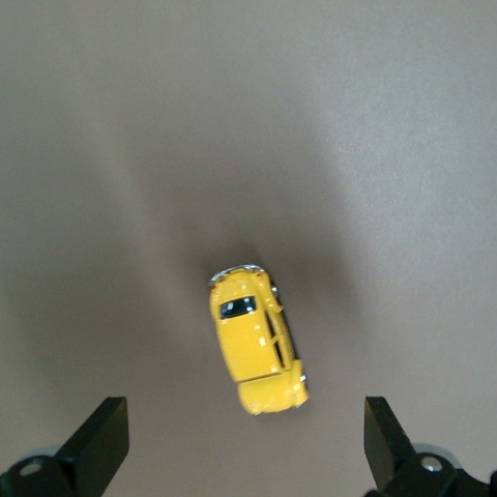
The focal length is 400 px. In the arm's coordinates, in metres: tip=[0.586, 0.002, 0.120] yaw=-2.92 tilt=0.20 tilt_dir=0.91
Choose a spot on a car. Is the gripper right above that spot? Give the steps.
Car: pixel (254, 352)
Spot straight below the gripper: (286, 301)
Error right in the picture ≈ -0.017 m
Error up in the picture ≈ -0.024 m
Picture right, in the arm's axes = (cos(yaw), sin(yaw)) = (cos(-2.92), sin(-2.92)) = (-0.976, -0.220)
Picture up, in the arm's axes = (-sin(yaw), cos(yaw)) = (0.220, -0.976)
Move = error right × picture right + error up × picture up = -0.017 × (-0.976, -0.220) + (-0.024) × (0.220, -0.976) = (0.011, 0.027) m
New position = tip + move = (0.586, 0.002) + (0.011, 0.027) = (0.597, 0.029) m
Distance to move = √(0.011² + 0.027²) = 0.029 m
Lined up (within 0.02 m)? 0.029 ≥ 0.02, so no
